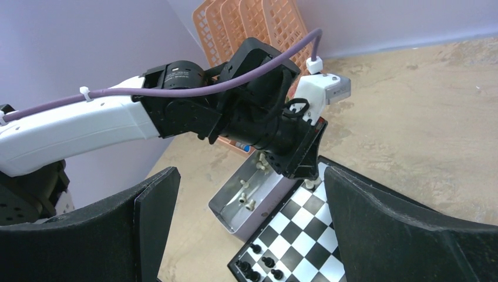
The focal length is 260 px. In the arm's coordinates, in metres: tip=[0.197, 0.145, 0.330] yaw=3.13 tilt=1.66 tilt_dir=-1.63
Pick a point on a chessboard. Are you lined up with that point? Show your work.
Chessboard: pixel (289, 252)
Going straight down, the gripper lands: below the picture
Offset right in the picture ≈ -0.106 m
Offset up in the picture ≈ 0.078 m
Picture right, in the arm's axes = (cos(yaw), sin(yaw)) = (cos(3.13), sin(3.13)) = (-1.000, 0.012)
Picture up, in the arm's axes = (-sin(yaw), cos(yaw)) = (-0.012, -1.000)
Move = offset right × picture right + offset up × picture up = -0.106 × (-1.000, 0.012) + 0.078 × (-0.012, -1.000) = (0.105, -0.079) m
Target = tip + move = (0.197, 0.145) + (0.105, -0.079) = (0.302, 0.066) m
Length of the move = √(0.105² + (-0.079)²) = 0.131 m
Lined up (within 0.02 m)? 0.131 ≥ 0.02, so no
